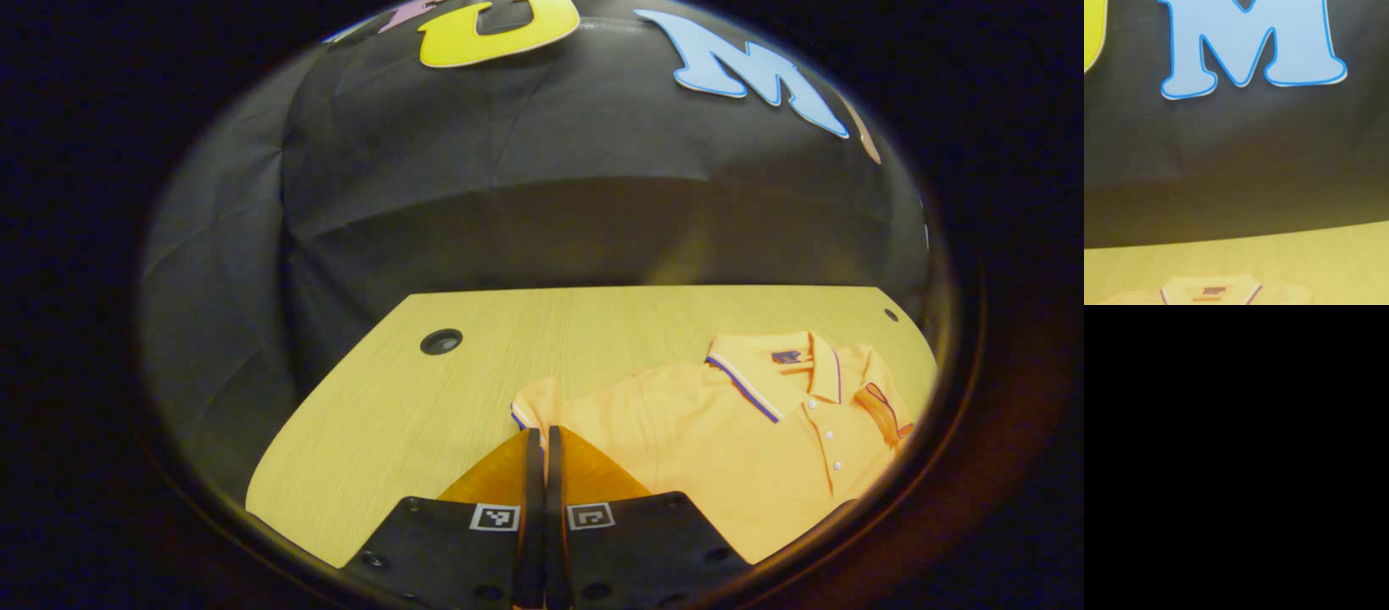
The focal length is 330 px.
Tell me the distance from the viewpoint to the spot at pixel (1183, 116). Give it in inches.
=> About 24.5in.
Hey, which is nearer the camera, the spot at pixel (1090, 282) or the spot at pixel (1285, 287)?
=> Going with the spot at pixel (1285, 287).
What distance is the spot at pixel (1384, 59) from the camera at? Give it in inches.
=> It's roughly 21.9in from the lens.
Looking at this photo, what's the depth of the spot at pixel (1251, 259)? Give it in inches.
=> 23.7in.
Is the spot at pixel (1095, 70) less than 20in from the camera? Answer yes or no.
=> no
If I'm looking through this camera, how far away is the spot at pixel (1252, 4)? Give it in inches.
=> Somewhere near 21.9in.
